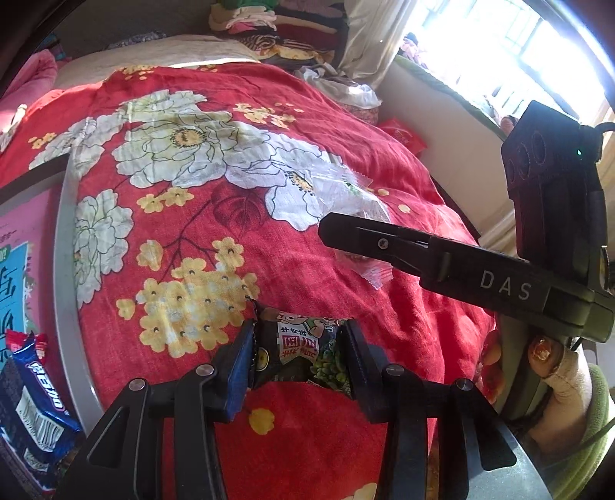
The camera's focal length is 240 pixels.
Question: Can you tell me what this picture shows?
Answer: A black gripper holds a small snack packet above a bed with a red floral cover, with a hand and another black device on the right and a bright window behind.

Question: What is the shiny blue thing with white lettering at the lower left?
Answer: A blue wrapped snack packet

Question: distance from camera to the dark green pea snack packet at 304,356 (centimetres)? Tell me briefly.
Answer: Its depth is about 10.5 centimetres.

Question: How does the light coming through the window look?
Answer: Very bright and overexposed

